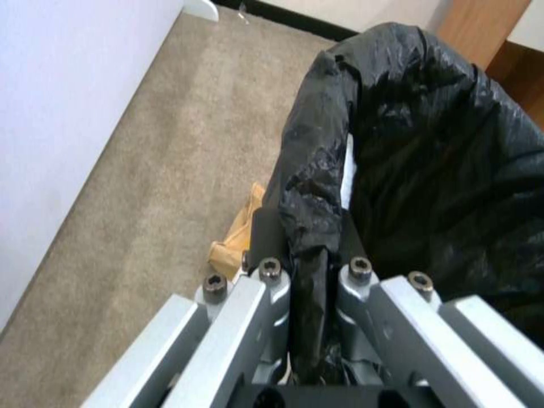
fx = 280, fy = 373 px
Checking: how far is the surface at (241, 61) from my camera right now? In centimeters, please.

97.8 centimeters

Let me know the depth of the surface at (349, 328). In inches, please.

3.8 inches

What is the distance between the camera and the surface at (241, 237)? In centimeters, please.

56.6 centimeters

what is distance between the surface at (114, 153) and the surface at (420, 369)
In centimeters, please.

73.5 centimeters

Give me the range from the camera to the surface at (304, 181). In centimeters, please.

11.4 centimeters

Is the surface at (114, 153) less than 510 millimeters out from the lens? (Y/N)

N

